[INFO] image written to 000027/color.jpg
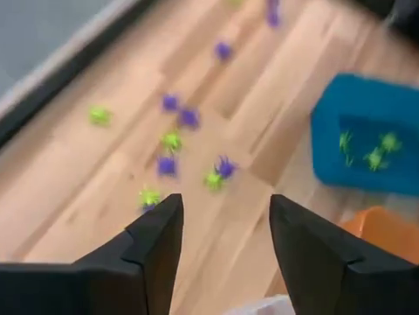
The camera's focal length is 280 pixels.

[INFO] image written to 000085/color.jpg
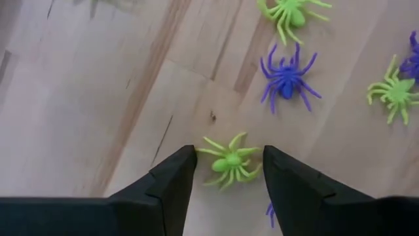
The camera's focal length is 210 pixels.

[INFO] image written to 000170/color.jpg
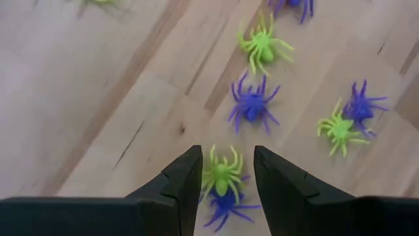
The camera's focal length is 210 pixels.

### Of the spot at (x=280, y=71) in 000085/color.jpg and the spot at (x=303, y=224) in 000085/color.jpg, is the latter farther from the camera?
no

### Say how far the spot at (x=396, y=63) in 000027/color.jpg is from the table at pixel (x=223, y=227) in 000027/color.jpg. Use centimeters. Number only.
39.1

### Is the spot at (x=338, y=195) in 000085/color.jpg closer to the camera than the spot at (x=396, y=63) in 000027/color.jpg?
yes

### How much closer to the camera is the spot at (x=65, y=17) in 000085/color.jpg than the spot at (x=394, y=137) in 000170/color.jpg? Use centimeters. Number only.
4.0

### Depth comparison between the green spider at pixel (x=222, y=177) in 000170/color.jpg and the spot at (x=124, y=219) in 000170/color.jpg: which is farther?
green spider at pixel (x=222, y=177) in 000170/color.jpg

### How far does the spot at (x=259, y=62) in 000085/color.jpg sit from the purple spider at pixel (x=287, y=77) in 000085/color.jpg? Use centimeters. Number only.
1.5

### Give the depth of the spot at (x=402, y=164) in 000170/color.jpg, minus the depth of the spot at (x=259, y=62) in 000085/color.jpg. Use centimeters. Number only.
3.5

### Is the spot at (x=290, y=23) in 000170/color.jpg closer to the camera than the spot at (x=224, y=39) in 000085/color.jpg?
no

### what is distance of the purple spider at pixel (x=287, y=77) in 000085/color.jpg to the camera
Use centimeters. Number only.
10.3

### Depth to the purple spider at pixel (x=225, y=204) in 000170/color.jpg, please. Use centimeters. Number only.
11.7

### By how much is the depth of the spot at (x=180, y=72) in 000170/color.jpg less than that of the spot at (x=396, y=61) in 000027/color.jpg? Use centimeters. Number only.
34.7

